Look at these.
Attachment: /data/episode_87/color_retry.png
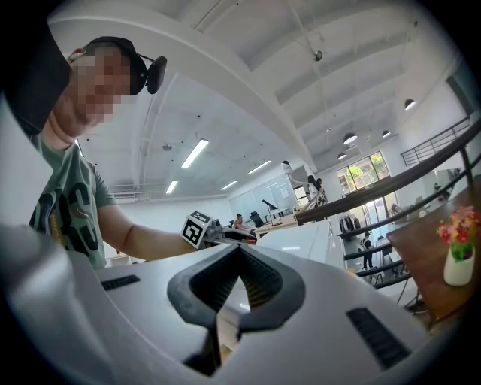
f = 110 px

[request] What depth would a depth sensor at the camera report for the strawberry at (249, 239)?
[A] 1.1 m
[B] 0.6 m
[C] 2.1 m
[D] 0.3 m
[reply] D
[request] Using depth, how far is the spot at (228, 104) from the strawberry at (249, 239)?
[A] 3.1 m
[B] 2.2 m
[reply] A
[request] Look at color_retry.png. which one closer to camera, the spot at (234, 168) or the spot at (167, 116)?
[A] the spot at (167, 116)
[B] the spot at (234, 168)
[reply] A
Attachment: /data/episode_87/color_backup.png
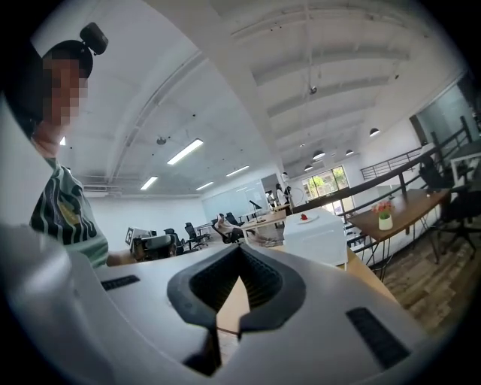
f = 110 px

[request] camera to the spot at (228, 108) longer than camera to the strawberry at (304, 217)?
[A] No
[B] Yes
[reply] B
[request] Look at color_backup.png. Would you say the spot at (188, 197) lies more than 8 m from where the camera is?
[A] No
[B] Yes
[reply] A
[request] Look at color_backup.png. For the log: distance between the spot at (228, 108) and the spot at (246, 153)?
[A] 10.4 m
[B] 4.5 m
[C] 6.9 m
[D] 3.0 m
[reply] D
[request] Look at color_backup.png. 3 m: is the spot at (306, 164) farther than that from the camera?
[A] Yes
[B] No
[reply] A
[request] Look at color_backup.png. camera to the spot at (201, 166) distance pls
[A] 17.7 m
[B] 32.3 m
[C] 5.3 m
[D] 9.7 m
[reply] C
